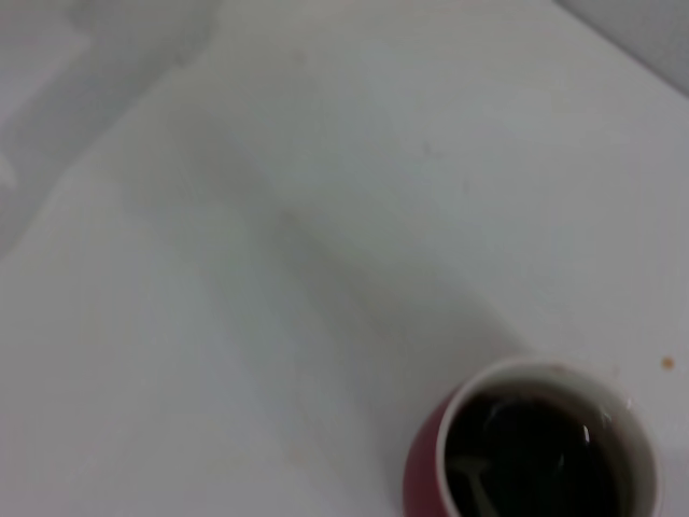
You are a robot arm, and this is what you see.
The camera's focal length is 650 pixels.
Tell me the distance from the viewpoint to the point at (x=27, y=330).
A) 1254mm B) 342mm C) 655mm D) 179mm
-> B
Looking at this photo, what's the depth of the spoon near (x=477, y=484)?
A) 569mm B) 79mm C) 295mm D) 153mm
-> C
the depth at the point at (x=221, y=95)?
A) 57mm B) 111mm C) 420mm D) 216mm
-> C
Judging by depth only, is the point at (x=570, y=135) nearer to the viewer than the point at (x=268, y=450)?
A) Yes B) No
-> B
